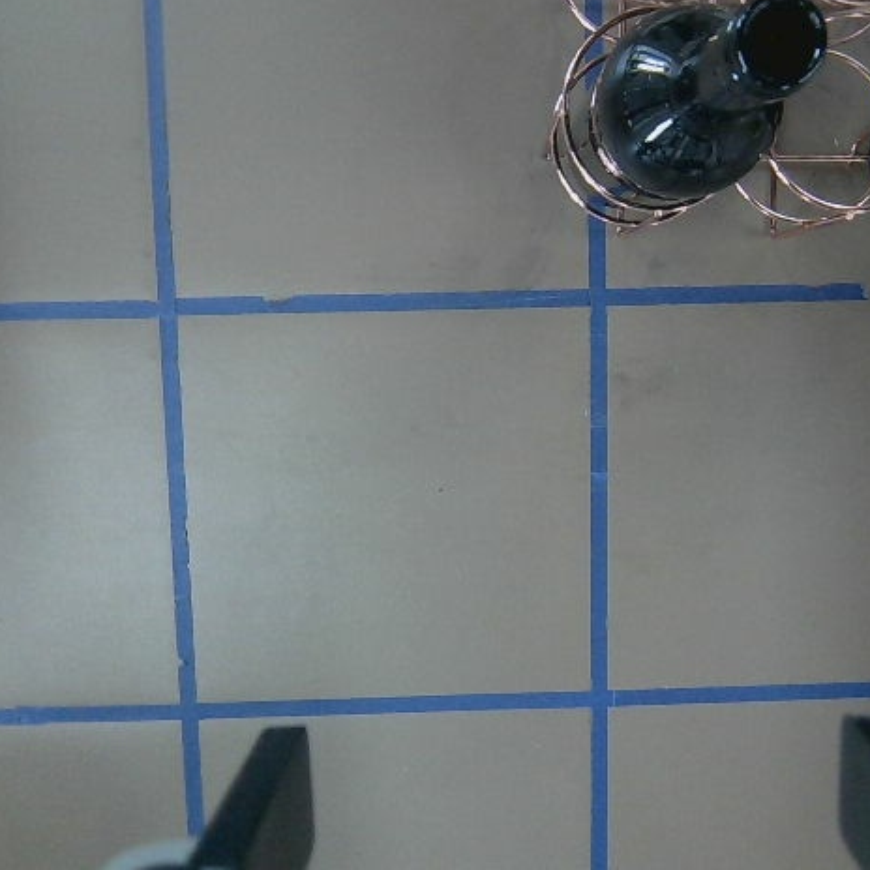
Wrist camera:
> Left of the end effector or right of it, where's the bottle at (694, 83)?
Right
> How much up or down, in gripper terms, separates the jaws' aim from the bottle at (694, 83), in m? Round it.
0.16 m up
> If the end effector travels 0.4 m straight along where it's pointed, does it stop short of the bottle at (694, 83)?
No
